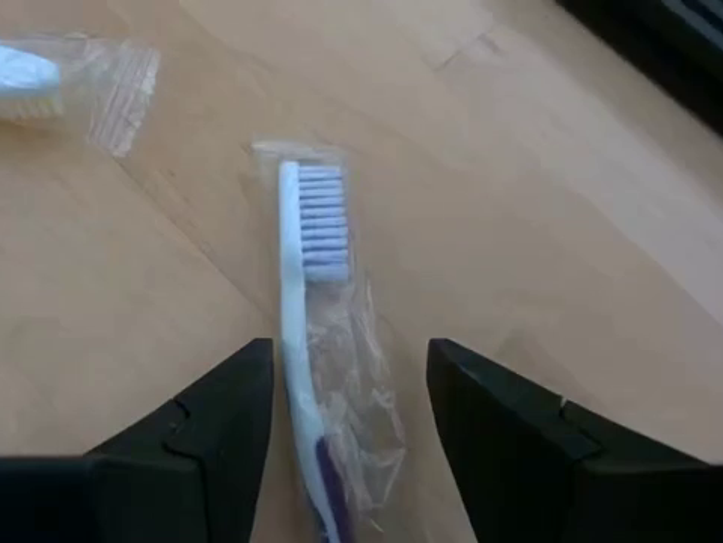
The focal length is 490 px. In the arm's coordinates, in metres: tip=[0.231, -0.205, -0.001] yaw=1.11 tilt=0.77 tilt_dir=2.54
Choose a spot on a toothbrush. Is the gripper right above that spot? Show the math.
Toothbrush: pixel (315, 246)
Going straight down, the gripper lands at: (343, 362)
Error right in the image ≈ -0.008 m
Error up in the image ≈ 0.026 m
Image right, in the arm's axes = (cos(yaw), sin(yaw)) = (cos(1.11), sin(1.11)) = (0.445, 0.896)
Image up, in the arm's axes = (-sin(yaw), cos(yaw)) = (-0.896, 0.445)
Move = error right * image right + error up * image up = -0.008 * (0.445, 0.896) + 0.026 * (-0.896, 0.445) = (-0.027, 0.004) m
Goal = tip + move = (0.231, -0.205) + (-0.027, 0.004) = (0.204, -0.201) m
Length of the move = sqrt((-0.027)^2 + 0.004^2) = 0.027 m
Lined up (within 0.02 m)? 0.027 >= 0.02, so no
